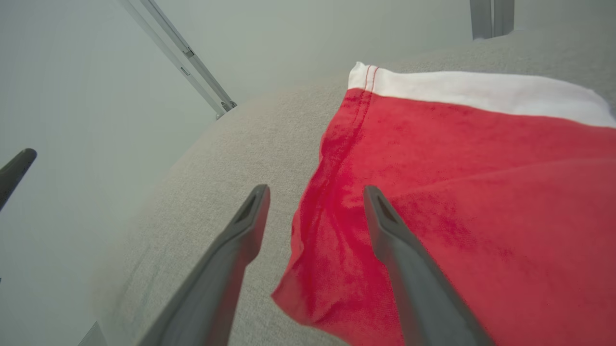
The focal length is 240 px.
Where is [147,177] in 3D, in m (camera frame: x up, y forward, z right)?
(-0.017, 0.844, -0.573)

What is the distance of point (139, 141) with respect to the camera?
81.8 centimetres

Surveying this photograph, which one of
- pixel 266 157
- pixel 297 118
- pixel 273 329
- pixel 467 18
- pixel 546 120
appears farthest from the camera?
pixel 467 18

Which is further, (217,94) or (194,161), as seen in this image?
(217,94)

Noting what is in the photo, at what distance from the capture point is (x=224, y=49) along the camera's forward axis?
0.875 meters

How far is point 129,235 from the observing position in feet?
1.229

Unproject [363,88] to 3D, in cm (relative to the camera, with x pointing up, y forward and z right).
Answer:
(5.7, 16.0, 3.8)

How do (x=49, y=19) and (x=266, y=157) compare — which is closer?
(x=266, y=157)

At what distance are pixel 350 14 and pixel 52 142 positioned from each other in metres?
0.895

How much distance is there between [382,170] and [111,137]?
0.930 m

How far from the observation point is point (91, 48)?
0.698 meters

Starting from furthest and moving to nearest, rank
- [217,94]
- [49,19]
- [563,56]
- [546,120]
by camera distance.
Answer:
[217,94] > [49,19] > [563,56] > [546,120]

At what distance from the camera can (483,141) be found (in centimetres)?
12.2

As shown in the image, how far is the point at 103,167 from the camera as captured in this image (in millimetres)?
748

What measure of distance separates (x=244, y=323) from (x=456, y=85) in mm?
210

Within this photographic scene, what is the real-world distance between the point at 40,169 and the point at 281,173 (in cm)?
81.5

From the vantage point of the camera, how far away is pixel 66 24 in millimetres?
647

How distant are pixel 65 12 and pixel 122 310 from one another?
2.884 ft

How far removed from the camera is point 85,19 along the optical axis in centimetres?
67.9

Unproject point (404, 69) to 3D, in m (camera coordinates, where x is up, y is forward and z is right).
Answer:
(0.130, 0.297, 0.122)

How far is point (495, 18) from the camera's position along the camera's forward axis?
17.94 inches

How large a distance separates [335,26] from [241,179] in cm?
53.6

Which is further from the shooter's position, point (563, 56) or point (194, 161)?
point (194, 161)
